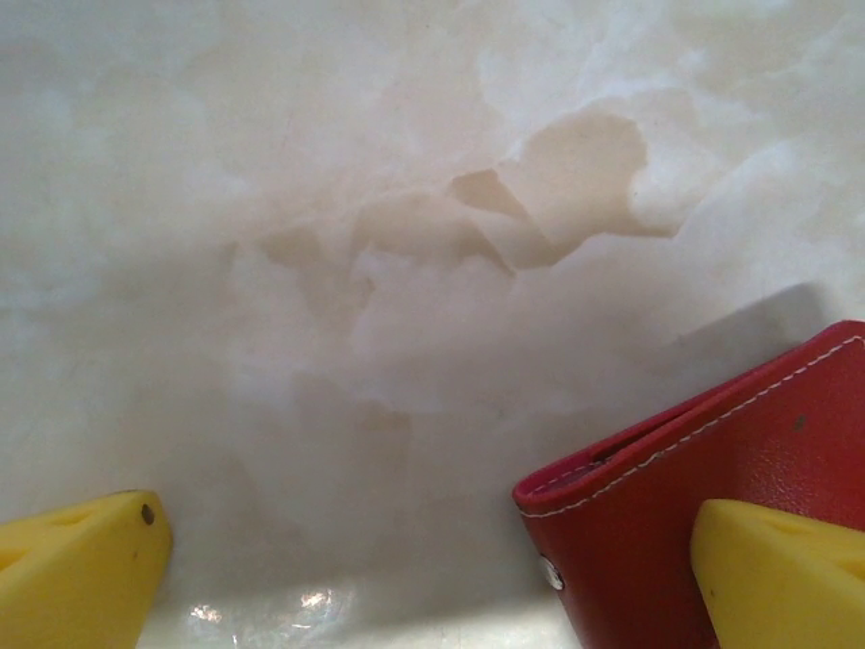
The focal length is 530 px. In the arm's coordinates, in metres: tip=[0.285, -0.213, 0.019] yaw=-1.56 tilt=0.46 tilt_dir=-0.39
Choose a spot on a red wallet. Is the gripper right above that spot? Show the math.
Red wallet: at (773, 438)
Where the gripper would land: (419, 506)
Error right in the picture ~ 0.062 m
Error up in the picture ~ 0.014 m
Picture right, in the arm's axes = (cos(yaw), sin(yaw)) = (cos(-1.56), sin(-1.56)) = (0.011, -1.000)
Picture up, in the arm's axes = (-sin(yaw), cos(yaw)) = (1.000, 0.011)
Move = error right * picture right + error up * picture up = 0.062 * (0.011, -1.000) + 0.014 * (1.000, 0.011) = (0.015, -0.062) m
Goal = tip + move = (0.285, -0.213) + (0.015, -0.062) = (0.300, -0.275) m
Distance to move = sqrt(0.015**2 + (-0.062)**2) = 0.064 m
Lined up (within 0.02 m)? 0.064 >= 0.02, so no
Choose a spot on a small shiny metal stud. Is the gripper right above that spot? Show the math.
Small shiny metal stud: at (548, 568)
Where the gripper would land: (419, 506)
Error right in the picture ~ 0.023 m
Error up in the picture ~ -0.010 m
Picture right, in the arm's axes = (cos(yaw), sin(yaw)) = (cos(-1.56), sin(-1.56)) = (0.011, -1.000)
Picture up, in the arm's axes = (-sin(yaw), cos(yaw)) = (1.000, 0.011)
Move = error right * picture right + error up * picture up = 0.023 * (0.011, -1.000) + (-0.010) * (1.000, 0.011) = (-0.010, -0.023) m
Goal = tip + move = (0.285, -0.213) + (-0.010, -0.023) = (0.275, -0.236) m
Distance to move = sqrt((-0.010)**2 + (-0.023)**2) = 0.025 m
Lined up (within 0.02 m)? 0.025 >= 0.02, so no
